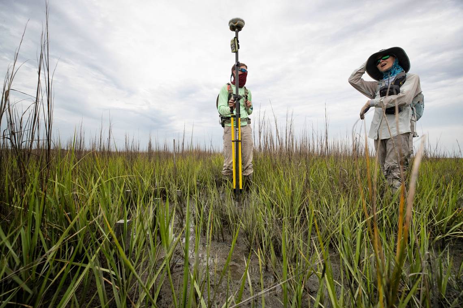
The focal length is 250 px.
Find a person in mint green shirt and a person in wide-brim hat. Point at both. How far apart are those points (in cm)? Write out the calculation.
Person in mint green shirt: at (244, 121), depth ≈ 313.9 cm
Person in wide-brim hat: at (390, 109), depth ≈ 235.4 cm
Gap in the image plane ≈ 133.0 cm
Depth gap = 313.9 - 235.4 = 78.5 cm
Straight-line distance = sqrt(gap in the image plane^2 + depth gap^2) = sqrt(133.0^2 + 78.5^2) = 154.4 cm
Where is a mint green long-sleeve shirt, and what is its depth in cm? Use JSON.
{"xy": [242, 105], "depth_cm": 311.9}
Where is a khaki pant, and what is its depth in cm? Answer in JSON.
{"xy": [393, 157], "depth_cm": 240.7}
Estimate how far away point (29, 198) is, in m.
1.363
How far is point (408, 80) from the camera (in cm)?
226.9
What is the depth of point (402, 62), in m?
2.513
